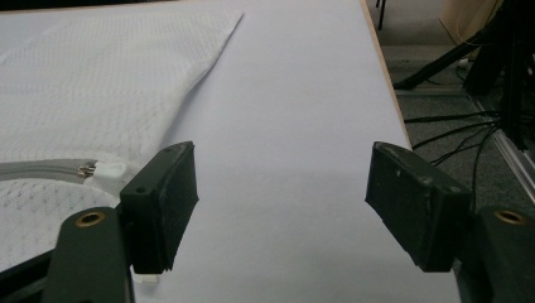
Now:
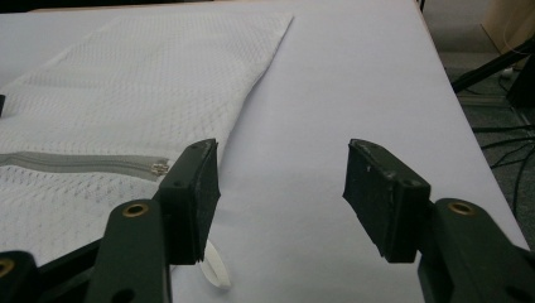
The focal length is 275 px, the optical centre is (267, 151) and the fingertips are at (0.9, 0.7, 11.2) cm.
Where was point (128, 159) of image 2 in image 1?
[54, 163]
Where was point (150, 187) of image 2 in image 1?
[76, 190]
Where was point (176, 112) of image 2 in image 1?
[113, 114]
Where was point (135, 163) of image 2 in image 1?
[61, 167]
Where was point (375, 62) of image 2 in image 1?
[317, 57]
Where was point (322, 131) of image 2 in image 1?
[260, 126]
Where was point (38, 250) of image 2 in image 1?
out of view
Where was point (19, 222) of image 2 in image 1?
out of view
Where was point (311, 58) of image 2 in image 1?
[256, 55]
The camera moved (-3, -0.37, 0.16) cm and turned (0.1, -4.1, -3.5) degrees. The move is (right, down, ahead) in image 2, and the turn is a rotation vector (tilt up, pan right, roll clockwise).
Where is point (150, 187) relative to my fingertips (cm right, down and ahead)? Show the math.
Same point in image 1: (76, 190)
Lens distortion: small
Without the rotation = (76, 190) rotated by (-0.1, 4.1, 3.5) degrees = (102, 178)
Shift in x = 102 - 150 = -48 px
Pixels from centre = 102 - 267 = -165 px
Depth = (focal length * move right - pixels from centre * move ahead) / shift = (275 * (-3) - (-165) * 0.16) / (-48) = (-825 - (-26.4)) / (-48) = -798.6 / (-48) = 16.6 cm
Right of the camera = (x - centre x) * depth / focal length = (150 - 267) * 16.6 / 275 = -7.1 cm
Down from the camera = (y - centre y) * depth / focal length = (187 - 151) * 16.6 / 275 = 2.2 cm
From the fingertips = (right, down, depth) - fingertips = (-7.1, 2.2, 16.6) - (0.9, 0.7, 11.2) = (-8.0, 1.5, 5.4) cm
Would closing now pinch that exact spot? no
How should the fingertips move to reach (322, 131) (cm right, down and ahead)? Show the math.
Same point in image 1: (260, 126)
Lens distortion: small
Without the rotation = (260, 126) rotated by (-0.1, 4.1, 3.5) degrees = (281, 127)
Shift in x = 281 - 322 = -41 px
Pixels from centre = 281 - 267 = 14 px
Depth = (focal length * move right - pixels from centre * move ahead) / shift = (275 * (-3) - 14 * 0.16) / (-41) = (-825 - 2.24) / (-41) = -827.24 / (-41) = 20.2 cm
Right of the camera = (x - centre x) * depth / focal length = (322 - 267) * 20.2 / 275 = 4.0 cm
Down from the camera = (y - centre y) * depth / focal length = (131 - 151) * 20.2 / 275 = -1.5 cm
From the fingertips = (right, down, depth) - fingertips = (4.0, -1.5, 20.2) - (0.9, 0.7, 11.2) = (3.1, -2.2, 9.0) cm
Would closing now pinch that exact spot? no
